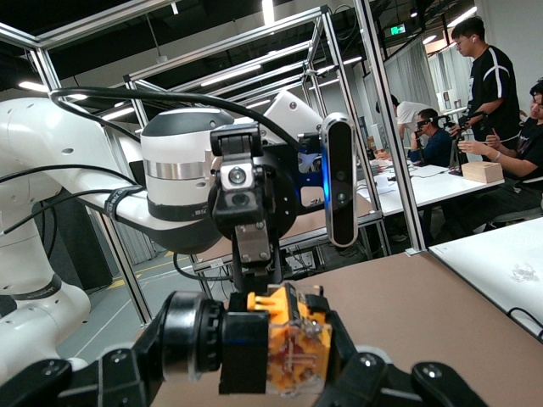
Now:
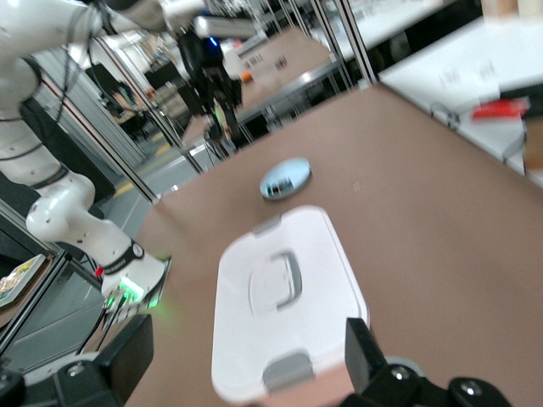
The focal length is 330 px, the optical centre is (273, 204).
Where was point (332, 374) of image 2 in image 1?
out of view
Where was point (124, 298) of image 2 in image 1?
out of view
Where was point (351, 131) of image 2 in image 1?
[403, 308]
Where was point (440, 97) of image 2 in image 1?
[516, 295]
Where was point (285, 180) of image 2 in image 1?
hidden
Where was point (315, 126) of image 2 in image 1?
[355, 287]
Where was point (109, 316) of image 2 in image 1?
out of view
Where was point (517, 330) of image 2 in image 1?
out of view
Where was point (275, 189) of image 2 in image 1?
hidden
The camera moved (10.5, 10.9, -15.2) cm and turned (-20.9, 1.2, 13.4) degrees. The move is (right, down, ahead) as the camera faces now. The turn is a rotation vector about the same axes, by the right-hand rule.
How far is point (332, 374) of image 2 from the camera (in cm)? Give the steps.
Same point in image 1: out of view, so can't triangulate
Depth by eye ≈ 40.8 cm
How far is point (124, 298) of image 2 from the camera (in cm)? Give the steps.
Same point in image 1: out of view, so can't triangulate
Depth by eye ≈ 97.0 cm
